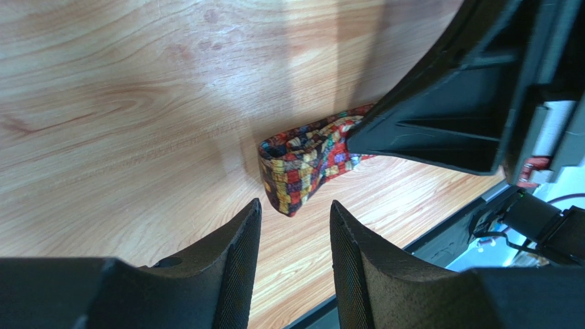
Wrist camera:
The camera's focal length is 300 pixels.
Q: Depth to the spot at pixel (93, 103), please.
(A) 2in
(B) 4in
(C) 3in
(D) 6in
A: B
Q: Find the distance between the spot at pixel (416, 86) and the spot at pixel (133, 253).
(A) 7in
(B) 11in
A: A
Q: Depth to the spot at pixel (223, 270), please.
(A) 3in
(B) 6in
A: A
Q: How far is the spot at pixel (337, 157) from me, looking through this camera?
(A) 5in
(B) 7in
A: B
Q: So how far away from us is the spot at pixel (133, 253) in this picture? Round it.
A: 6in
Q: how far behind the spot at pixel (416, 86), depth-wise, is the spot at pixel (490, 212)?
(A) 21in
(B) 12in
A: B
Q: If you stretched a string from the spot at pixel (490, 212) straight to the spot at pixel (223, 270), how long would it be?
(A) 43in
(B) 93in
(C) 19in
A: C
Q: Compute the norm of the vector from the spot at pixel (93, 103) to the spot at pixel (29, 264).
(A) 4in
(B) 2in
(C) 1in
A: A
